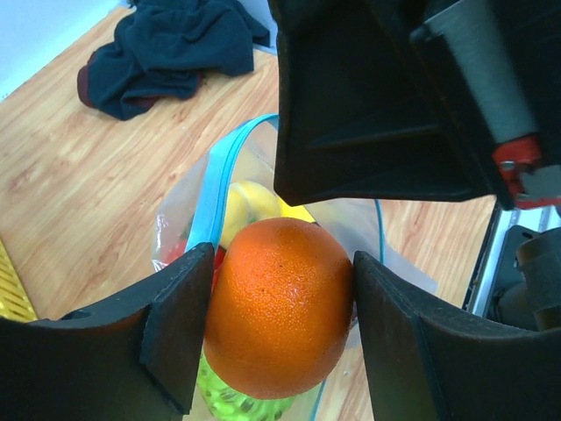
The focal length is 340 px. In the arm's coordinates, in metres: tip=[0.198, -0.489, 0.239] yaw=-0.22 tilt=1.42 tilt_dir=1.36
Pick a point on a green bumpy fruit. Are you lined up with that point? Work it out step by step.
Green bumpy fruit: at (229, 405)
Where the gripper would land if lowered straight down: (284, 256)
Gap right in the image ~ -0.038 m
Gap up in the image ~ -0.056 m
Image right, in the arm's axes = (cos(yaw), sin(yaw)) = (cos(-0.22), sin(-0.22)) = (0.976, -0.218)
Image up, in the arm's axes = (-sin(yaw), cos(yaw)) = (0.218, 0.976)
Move = gap right * image right + gap up * image up = -0.038 * (0.976, -0.218) + (-0.056) * (0.218, 0.976) = (-0.049, -0.046) m
Goal = tip + move = (0.198, -0.489) + (-0.049, -0.046) = (0.149, -0.535) m
Distance to move = sqrt((-0.049)**2 + (-0.046)**2) = 0.067 m
Lined up (within 0.02 m)? 0.067 >= 0.02, so no
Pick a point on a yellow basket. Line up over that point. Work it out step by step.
Yellow basket: at (16, 307)
Where the gripper would land if lowered straight down: (284, 256)
Gap right in the image ~ -0.273 m
Gap up in the image ~ 0.023 m (measured parallel to the ground, though from here the point appears below the landing spot)
Image right, in the arm's axes = (cos(yaw), sin(yaw)) = (cos(-0.22), sin(-0.22)) = (0.976, -0.218)
Image up, in the arm's axes = (-sin(yaw), cos(yaw)) = (0.218, 0.976)
Move = gap right * image right + gap up * image up = -0.273 * (0.976, -0.218) + 0.023 * (0.218, 0.976) = (-0.261, 0.082) m
Goal = tip + move = (0.198, -0.489) + (-0.261, 0.082) = (-0.063, -0.407) m
Distance to move = sqrt((-0.261)**2 + 0.082**2) = 0.274 m
Lined up to begin with (within 0.02 m)? 0.274 >= 0.02, so no
